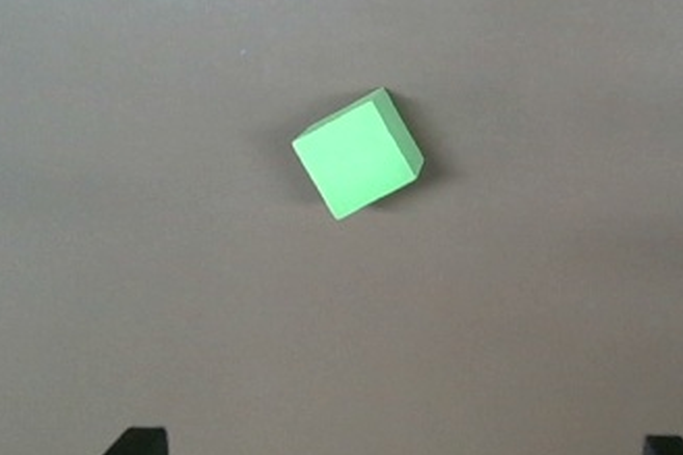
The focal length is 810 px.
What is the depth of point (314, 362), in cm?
61.3
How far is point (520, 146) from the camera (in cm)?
57.1
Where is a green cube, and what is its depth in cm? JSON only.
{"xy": [358, 154], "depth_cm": 51.7}
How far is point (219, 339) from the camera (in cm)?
61.2
